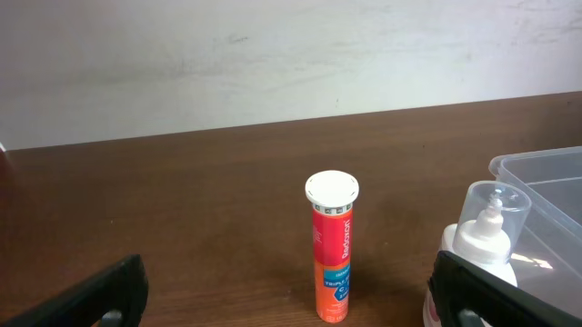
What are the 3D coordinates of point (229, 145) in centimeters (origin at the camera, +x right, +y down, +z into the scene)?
(-11.8, -3.5, 55.5)

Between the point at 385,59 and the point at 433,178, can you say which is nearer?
the point at 433,178

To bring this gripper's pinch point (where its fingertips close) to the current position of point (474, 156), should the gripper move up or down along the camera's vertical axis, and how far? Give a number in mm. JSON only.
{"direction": "up", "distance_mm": 45}

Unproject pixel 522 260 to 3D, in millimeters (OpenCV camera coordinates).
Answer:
(224, 94, 284)

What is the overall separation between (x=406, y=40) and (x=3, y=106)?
0.787 meters

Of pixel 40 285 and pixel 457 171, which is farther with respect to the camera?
pixel 457 171

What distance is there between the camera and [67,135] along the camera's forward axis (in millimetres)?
607

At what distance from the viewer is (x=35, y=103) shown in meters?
0.567

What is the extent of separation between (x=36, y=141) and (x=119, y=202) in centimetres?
34.6

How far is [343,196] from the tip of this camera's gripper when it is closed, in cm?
9.2

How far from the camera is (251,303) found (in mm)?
273

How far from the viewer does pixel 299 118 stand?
63.1cm

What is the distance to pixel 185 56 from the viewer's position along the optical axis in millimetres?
548

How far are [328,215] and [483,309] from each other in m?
0.114

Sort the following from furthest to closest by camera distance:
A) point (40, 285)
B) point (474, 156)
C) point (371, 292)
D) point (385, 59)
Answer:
1. point (385, 59)
2. point (474, 156)
3. point (40, 285)
4. point (371, 292)

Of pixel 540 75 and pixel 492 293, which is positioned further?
pixel 540 75

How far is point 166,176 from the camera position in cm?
48.0

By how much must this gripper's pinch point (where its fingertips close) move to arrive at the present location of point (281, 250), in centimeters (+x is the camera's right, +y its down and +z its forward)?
(-1.1, 6.2, 23.2)

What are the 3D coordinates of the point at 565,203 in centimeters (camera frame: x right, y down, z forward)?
(27.1, 3.9, 29.0)

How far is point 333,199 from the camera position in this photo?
17.9 centimetres

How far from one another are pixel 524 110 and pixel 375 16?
1.157 ft

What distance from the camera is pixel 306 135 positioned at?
0.562 metres

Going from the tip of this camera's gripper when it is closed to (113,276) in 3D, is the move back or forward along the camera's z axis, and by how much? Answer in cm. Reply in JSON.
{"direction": "back", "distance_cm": 1.7}

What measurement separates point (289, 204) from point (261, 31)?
0.334m

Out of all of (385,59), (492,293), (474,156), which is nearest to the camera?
(492,293)

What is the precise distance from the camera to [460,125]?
1.793ft

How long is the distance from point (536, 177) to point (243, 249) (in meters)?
0.299
